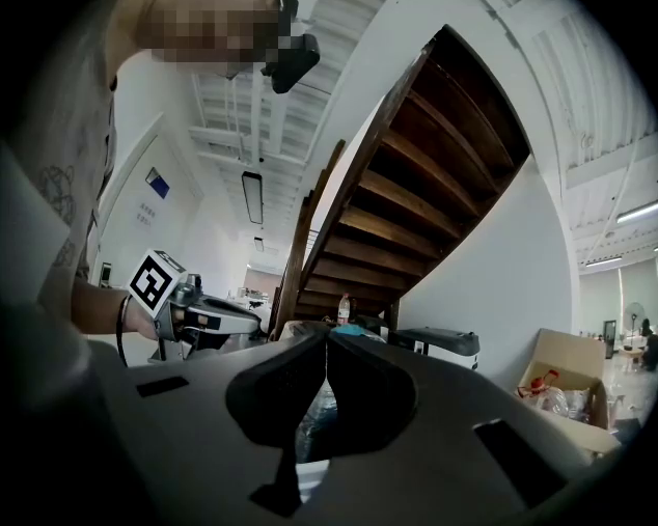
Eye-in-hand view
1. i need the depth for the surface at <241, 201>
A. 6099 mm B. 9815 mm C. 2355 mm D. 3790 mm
C. 2355 mm
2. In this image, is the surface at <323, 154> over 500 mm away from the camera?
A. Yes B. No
A. Yes
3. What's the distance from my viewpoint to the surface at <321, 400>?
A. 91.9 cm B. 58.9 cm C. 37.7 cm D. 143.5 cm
B. 58.9 cm
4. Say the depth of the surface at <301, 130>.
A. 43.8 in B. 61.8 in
A. 43.8 in
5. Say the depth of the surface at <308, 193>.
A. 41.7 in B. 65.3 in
B. 65.3 in
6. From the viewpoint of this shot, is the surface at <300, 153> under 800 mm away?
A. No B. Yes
A. No
